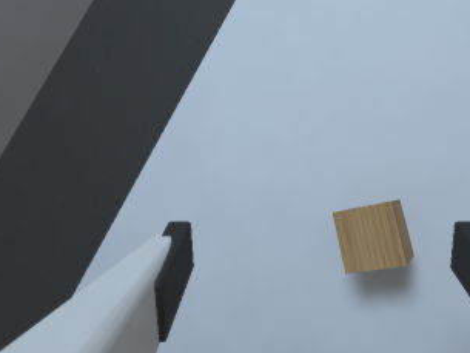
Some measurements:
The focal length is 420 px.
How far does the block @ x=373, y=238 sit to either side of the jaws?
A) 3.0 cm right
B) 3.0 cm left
A
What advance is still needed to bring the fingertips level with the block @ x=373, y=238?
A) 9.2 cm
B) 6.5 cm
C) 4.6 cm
B
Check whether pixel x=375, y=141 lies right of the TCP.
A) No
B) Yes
B
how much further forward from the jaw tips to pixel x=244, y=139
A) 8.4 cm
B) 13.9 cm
B
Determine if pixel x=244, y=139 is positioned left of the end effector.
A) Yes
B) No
A
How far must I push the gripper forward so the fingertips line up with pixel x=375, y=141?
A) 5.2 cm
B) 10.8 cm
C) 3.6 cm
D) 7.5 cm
B
